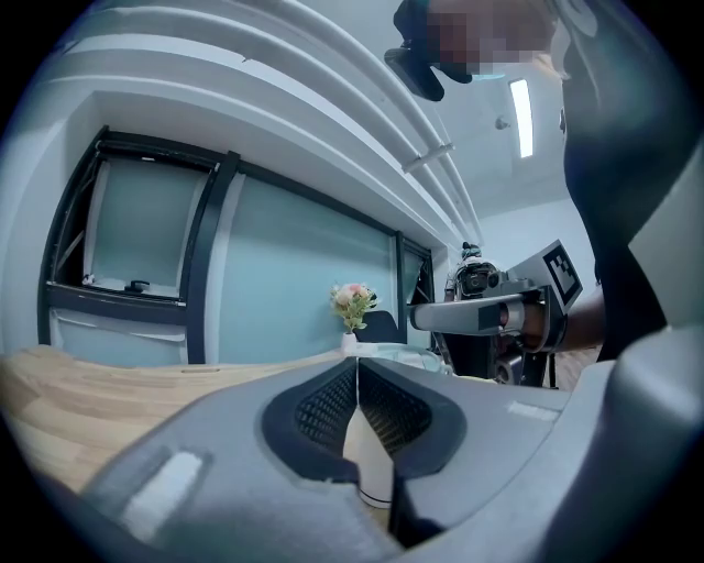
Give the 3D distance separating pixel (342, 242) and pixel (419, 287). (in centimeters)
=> 162.4 centimeters
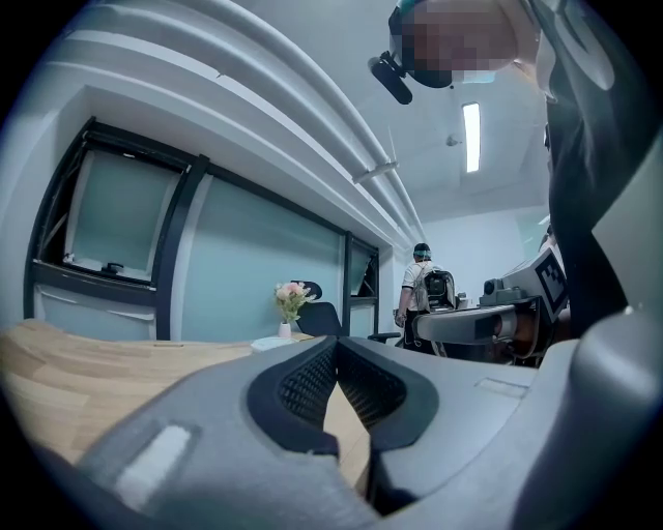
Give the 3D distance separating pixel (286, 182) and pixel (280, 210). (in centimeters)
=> 30.3 centimeters
